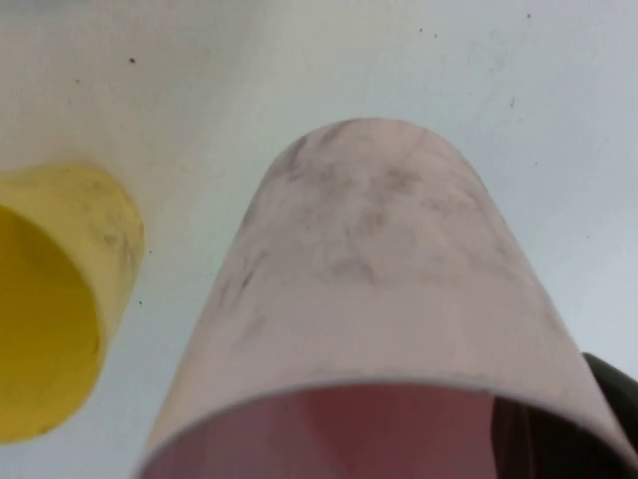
- How far away does point [426, 47] sit from the point where this was shot? Measure in cm.
- 25.0cm
- Depth to point [143, 348], please. Measure in cm.
- 28.0cm
- Give me the depth of point [85, 95]. Measure in cm.
- 25.7cm
- Where along the depth axis is point [589, 197], counting from the camera? Measure in cm.
- 26.4cm
- How far is point [231, 169] from where the picture was taken? Measure in cm.
- 26.3cm
- What's the distance to point [574, 233] from the camera position? Measure in cm.
- 26.7cm
- At what distance from the camera does point [266, 112] appear? Measure in cm.
- 25.8cm
- What's the 3D distance point [231, 169] to point [85, 95]? Measure in cm.
- 6.8cm
